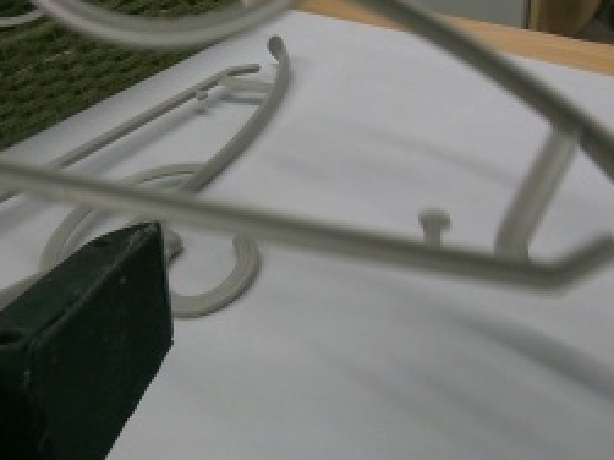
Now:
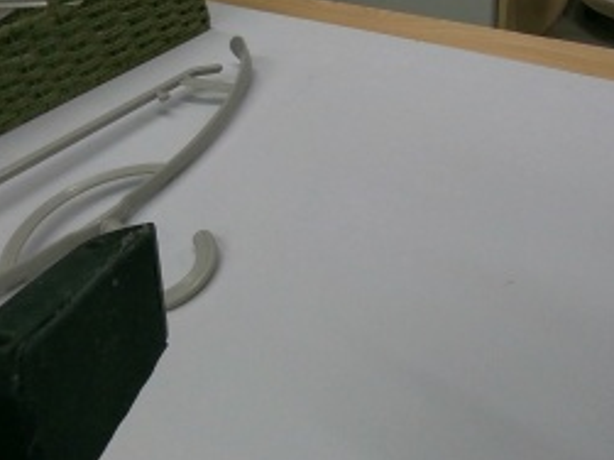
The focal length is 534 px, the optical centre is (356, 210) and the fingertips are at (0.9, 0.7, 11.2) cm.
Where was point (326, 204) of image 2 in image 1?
[367, 208]
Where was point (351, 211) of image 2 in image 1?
[391, 216]
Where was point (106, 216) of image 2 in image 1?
[146, 215]
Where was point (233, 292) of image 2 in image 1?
[274, 296]
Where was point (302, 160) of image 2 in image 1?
[342, 162]
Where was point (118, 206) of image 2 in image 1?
[158, 205]
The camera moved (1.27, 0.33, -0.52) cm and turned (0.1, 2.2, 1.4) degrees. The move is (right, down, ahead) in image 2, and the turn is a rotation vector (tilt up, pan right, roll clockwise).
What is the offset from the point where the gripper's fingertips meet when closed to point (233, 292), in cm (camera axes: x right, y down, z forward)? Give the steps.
Same point in image 1: (274, 296)
Lens distortion: small
With the camera's turn undone = (274, 296) rotated by (-0.1, -2.2, -1.4) degrees = (255, 300)
Disparity in x = 255 − 233 = 22 px
Pixels from centre = 255 − 356 = -101 px
Depth = (focal length × move right − pixels from centre × move ahead) ÷ disparity = (534 × 1.27 − (-101) × (-0.52)) ÷ 22 = (678.18 − 52.52) ÷ 22 = 625.66 ÷ 22 = 28.4 cm
Right of the camera = (x − centre x) × depth ÷ focal length = (233 − 356) × 28.4 ÷ 534 = -6.5 cm
Down from the camera = (y − centre y) × depth ÷ focal length = (292 − 210) × 28.4 ÷ 534 = 4.4 cm
From the fingertips = (right, down, depth) − fingertips = (-6.5, 4.4, 28.4) − (0.9, 0.7, 11.2) = (-7.4, 3.7, 17.2) cm
If I closed now, would that point be between the fingertips? no
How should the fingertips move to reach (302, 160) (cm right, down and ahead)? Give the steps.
Same point in image 1: (342, 162)
Lens distortion: small, but there's too little parallax to triangulate reliably
Estimated depth ≈ 35.8 cm
Right of the camera = (x − centre x) × depth ÷ focal length = (302 − 356) × 35.8 ÷ 534 = -3.6 cm
Down from the camera = (y − centre y) × depth ÷ focal length = (160 − 210) × 35.8 ÷ 534 = -3.4 cm
From the fingertips = (right, down, depth) − fingertips = (-3.6, -3.4, 35.8) − (0.9, 0.7, 11.2) = (-4.5, -4.1, 24.6) cm
If I closed now, would that point be between the fingertips? no
